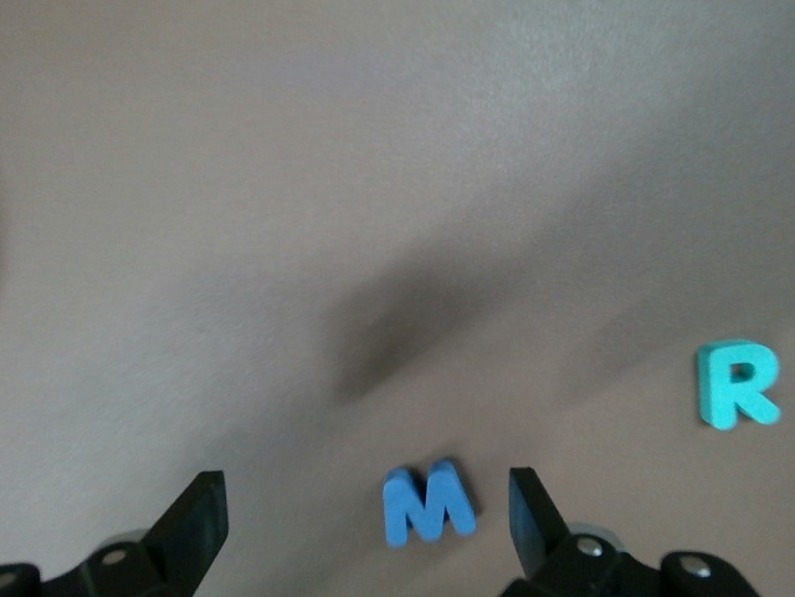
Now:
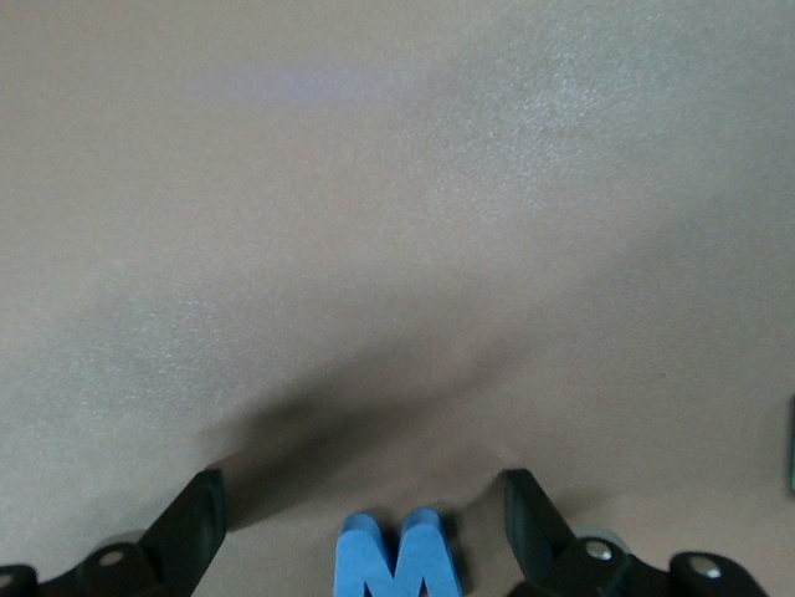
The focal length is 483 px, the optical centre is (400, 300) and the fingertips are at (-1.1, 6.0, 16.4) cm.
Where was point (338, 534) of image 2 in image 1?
[383, 483]
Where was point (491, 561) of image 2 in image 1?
[493, 491]
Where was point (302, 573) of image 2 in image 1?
[361, 513]
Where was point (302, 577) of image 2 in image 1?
[361, 516]
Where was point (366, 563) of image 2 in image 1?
[405, 500]
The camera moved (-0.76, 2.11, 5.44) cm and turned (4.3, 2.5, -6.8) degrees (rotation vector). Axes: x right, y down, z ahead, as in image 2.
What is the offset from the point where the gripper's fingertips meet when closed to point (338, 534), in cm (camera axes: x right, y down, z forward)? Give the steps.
In image 1: (383, 483)
Lens distortion: small, but the shift is too small to rely on once the turn is undone
Depth by eye ≈ 14.4 cm
Right of the camera = (x − centre x) × depth / focal length = (338 − 400) × 14.4 / 483 = -1.8 cm
Down from the camera = (y − centre y) × depth / focal length = (534 − 300) × 14.4 / 483 = 7.0 cm
Offset = (right, down, depth) − fingertips = (-1.8, 7.0, 14.4) − (-1.1, 6.0, 16.4) = (-0.7, 1.0, -2.0) cm
Would the fingertips close on that exact spot? yes
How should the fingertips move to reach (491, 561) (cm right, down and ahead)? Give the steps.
In image 1: (493, 491)
Lens distortion: small
Corrected for the turn = (493, 491) rotated by (-4.3, -2.5, 6.8) degrees = (448, 542)
Parallax in x = 448 − 491 = -43 px
Pixels from centre = 448 − 400 = 48 px
Depth = (focal length × move right − pixels from centre × move ahead) / parallax = (483 × (-0.76) − 48 × 5.44) / (-43) = (-367.08 − 261.12) / (-43) = -628.2 / (-43) = 14.6 cm
Right of the camera = (x − centre x) × depth / focal length = (491 − 400) × 14.6 / 483 = 2.8 cm
Down from the camera = (y − centre y) × depth / focal length = (561 − 300) × 14.6 / 483 = 7.9 cm
Offset = (right, down, depth) − fingertips = (2.8, 7.9, 14.6) − (-1.1, 6.0, 16.4) = (3.9, 1.9, -1.8) cm
Would the fingertips close on that exact spot? no
